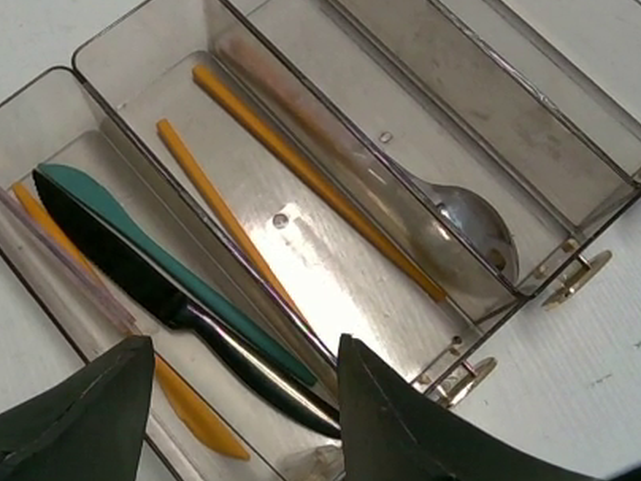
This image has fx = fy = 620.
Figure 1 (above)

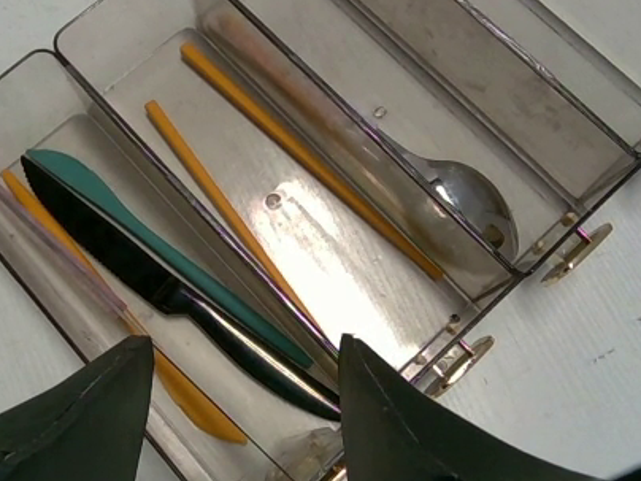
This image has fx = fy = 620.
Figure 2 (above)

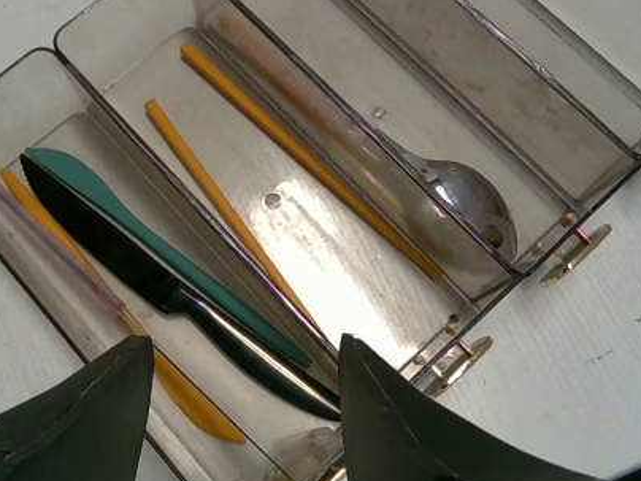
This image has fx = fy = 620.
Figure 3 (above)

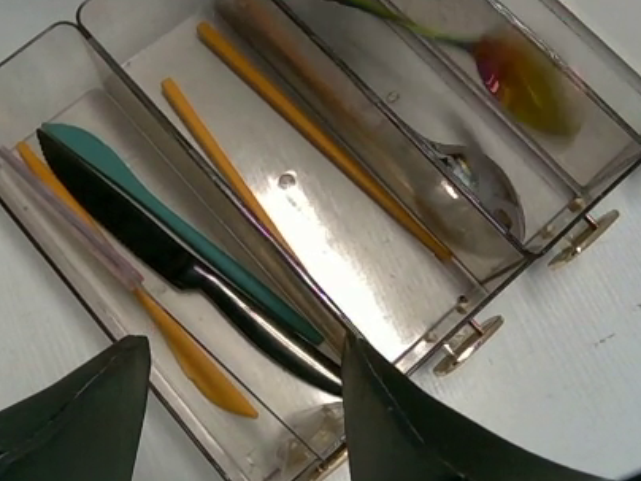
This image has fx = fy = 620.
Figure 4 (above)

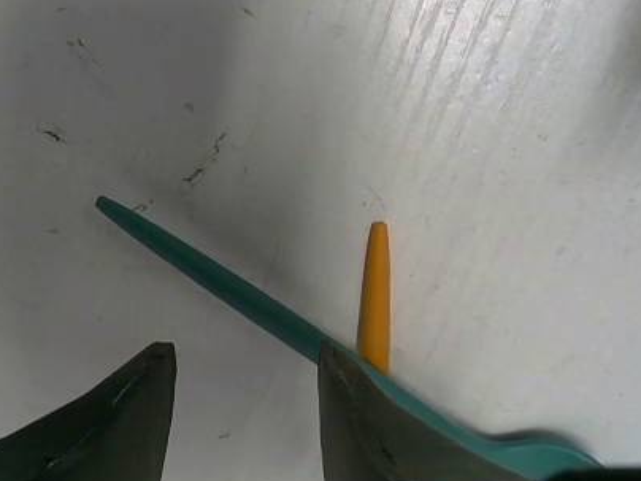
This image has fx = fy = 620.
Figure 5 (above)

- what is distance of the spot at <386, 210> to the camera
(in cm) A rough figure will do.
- roughly 15 cm
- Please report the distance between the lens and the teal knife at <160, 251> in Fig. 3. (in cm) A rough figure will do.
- roughly 31 cm
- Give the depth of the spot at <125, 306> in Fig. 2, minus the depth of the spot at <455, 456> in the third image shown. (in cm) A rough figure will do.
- 23 cm
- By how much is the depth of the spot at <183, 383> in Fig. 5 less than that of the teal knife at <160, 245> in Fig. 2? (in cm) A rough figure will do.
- 14 cm
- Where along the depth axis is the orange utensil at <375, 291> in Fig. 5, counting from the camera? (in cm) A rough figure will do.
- roughly 16 cm
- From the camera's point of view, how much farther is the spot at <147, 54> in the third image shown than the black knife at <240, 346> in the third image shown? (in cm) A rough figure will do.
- roughly 5 cm
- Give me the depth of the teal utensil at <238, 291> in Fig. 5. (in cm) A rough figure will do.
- roughly 16 cm
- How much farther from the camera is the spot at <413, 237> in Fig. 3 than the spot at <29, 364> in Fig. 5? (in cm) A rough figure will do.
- 15 cm
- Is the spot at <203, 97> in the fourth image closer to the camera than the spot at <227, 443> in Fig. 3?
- no
